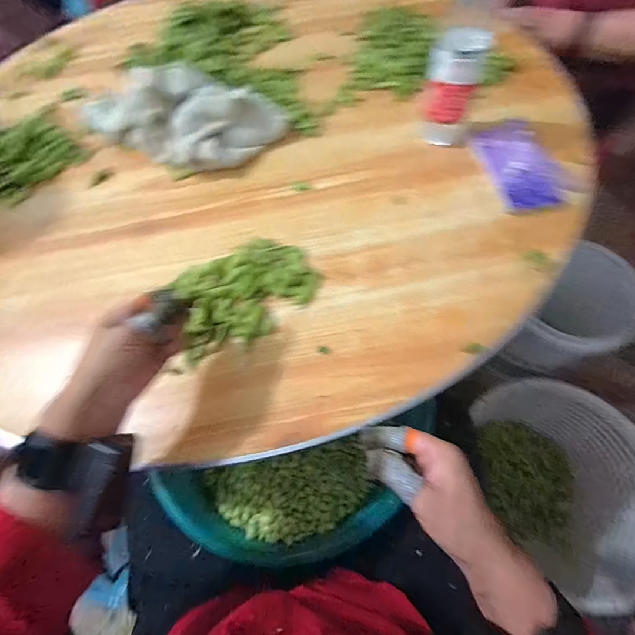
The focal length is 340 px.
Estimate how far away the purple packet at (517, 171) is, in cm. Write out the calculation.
Opposite edges: (494, 124), (545, 209)
Real size ≈ 13.9 cm
Size in the image = √((545 − 494)² + (209 − 124)²) = 99 px
Distance from the camera = focal length × real size / size in the image = 340 × 13.9 / 99 = 47.7 cm
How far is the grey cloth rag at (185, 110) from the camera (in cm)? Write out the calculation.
Opposite edges: (80, 111), (289, 128)
Real size ≈ 33.6 cm
Size in the image = √((289 − 80)² + (128 − 111)²) = 210 px
Distance from the camera = focal length × real size / size in the image = 340 × 33.6 / 210 = 54.4 cm
